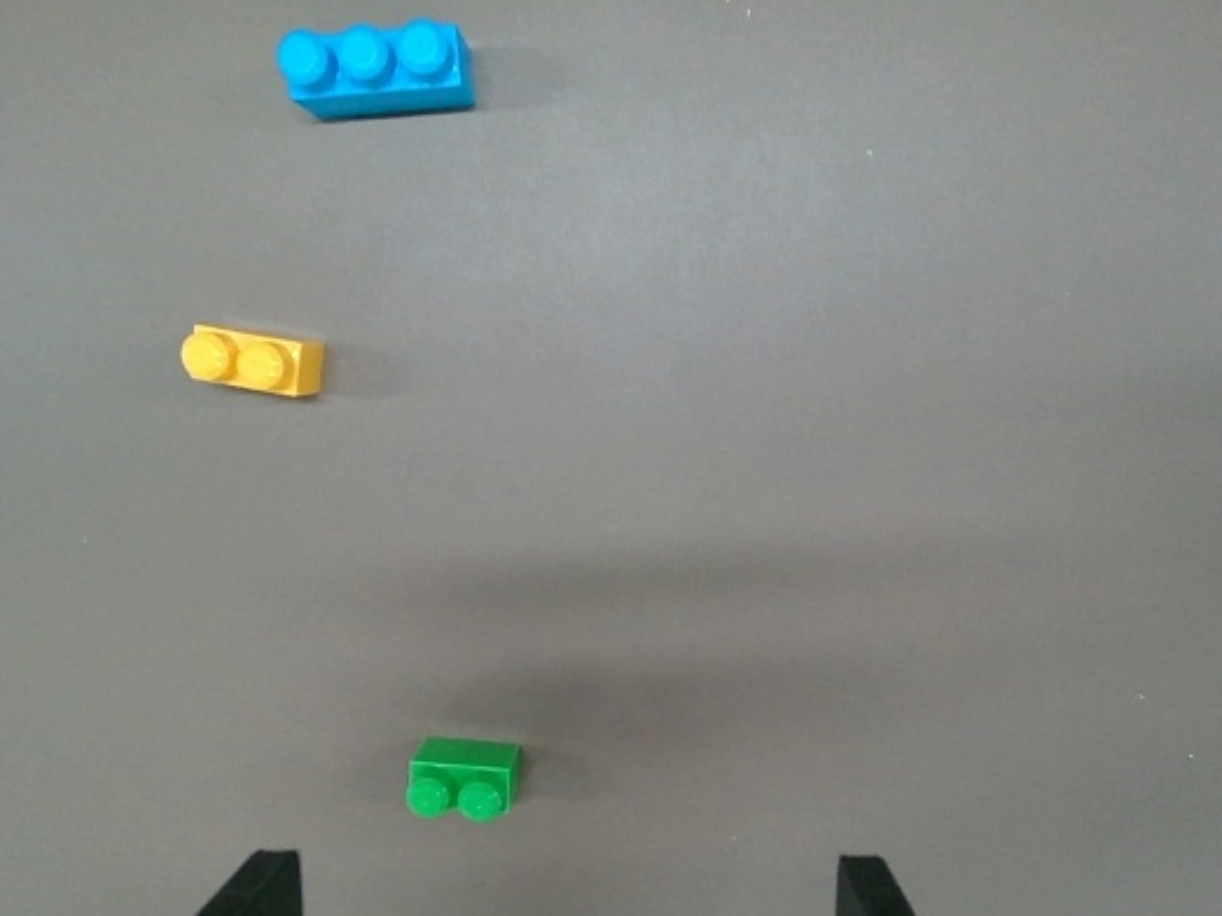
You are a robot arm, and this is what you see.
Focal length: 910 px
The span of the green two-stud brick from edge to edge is 7 cm.
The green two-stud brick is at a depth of 55 cm.
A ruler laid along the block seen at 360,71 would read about 10 cm.
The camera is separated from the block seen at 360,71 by 47 cm.
